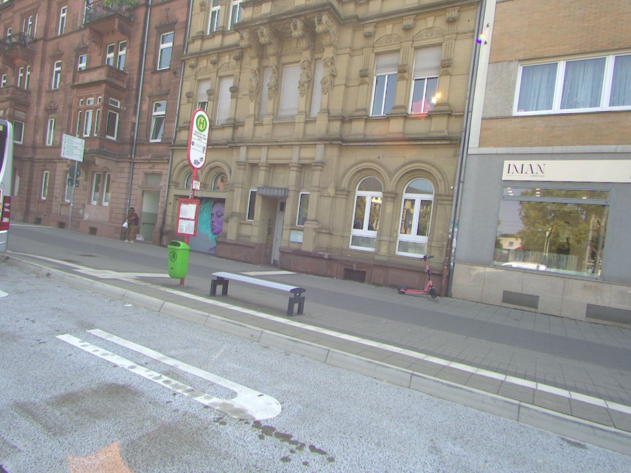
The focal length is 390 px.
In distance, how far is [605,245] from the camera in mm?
12031

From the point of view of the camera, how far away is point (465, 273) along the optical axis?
12.0m

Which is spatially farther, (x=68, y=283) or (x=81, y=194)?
(x=81, y=194)

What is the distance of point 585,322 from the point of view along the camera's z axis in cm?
1032

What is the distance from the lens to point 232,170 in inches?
664

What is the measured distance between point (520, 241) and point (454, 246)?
6.00 m

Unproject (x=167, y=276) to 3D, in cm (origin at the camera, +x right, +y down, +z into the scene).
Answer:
(-371, 96, 961)

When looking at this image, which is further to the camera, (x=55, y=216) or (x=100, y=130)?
(x=55, y=216)

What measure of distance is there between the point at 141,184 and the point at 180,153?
3.11 meters

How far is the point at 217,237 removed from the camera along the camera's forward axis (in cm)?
1842

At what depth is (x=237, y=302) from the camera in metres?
6.93

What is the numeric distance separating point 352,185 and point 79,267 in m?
9.09

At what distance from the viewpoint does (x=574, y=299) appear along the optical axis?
10.6 metres

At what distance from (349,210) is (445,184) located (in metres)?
3.49

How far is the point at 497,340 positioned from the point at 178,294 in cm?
571

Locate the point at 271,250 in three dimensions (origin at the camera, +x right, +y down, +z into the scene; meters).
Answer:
(-1.90, 0.60, 16.51)

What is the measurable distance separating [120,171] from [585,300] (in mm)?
20945

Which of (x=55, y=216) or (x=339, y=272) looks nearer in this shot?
(x=339, y=272)

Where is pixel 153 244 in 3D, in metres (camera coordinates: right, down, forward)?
(-8.10, 0.41, 19.24)

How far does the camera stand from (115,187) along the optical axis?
68.3 ft

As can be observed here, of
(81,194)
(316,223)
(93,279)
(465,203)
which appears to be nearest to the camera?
(93,279)

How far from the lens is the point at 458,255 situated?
479 inches

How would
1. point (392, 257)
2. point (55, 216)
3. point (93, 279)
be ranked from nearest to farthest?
point (93, 279)
point (392, 257)
point (55, 216)
